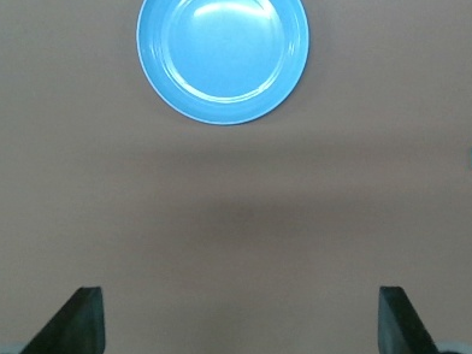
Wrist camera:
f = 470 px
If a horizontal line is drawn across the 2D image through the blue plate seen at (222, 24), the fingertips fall below it.
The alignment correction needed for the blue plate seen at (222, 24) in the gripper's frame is 1.9 in to the left and 5.6 in up.
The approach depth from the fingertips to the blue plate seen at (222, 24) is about 15.7 in.
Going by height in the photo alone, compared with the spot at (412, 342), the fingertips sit higher.
